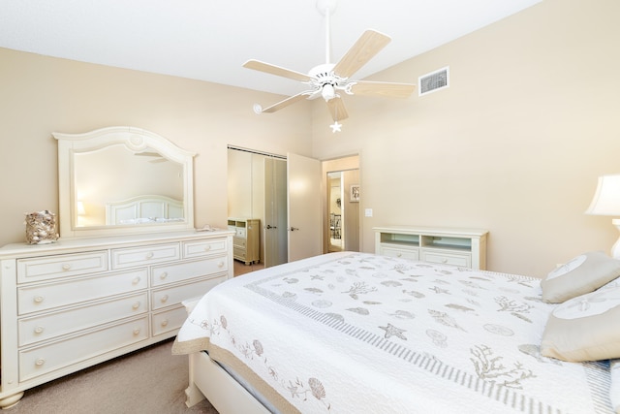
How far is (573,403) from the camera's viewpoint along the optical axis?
620 millimetres

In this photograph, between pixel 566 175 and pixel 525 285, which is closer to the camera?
pixel 525 285

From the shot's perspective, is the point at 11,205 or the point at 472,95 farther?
the point at 472,95

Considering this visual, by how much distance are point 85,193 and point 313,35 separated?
2528 millimetres

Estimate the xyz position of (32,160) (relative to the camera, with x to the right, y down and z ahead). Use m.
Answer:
(-2.30, -0.39, 2.13)

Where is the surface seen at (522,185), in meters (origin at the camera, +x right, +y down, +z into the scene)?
(1.96, -0.20, 2.37)

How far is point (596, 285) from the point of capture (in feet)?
3.66

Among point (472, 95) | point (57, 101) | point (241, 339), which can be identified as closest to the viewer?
point (241, 339)

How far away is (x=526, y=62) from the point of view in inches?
91.8

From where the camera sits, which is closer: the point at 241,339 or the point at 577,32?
the point at 241,339

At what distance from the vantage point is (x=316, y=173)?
13.5 feet

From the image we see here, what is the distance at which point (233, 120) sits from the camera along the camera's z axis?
332 centimetres

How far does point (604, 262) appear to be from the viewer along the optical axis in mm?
1182

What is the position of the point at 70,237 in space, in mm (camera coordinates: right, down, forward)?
(-2076, 260, 2227)

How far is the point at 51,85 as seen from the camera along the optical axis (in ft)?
7.28

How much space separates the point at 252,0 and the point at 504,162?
2619 mm

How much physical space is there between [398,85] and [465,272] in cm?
138

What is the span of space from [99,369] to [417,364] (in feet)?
8.02

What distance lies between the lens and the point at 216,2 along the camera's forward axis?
6.38ft

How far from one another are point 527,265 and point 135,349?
3.55 meters

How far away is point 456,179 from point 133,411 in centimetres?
332

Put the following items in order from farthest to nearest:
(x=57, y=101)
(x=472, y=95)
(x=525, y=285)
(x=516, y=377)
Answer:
(x=472, y=95)
(x=57, y=101)
(x=525, y=285)
(x=516, y=377)

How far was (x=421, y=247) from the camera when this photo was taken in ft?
8.87
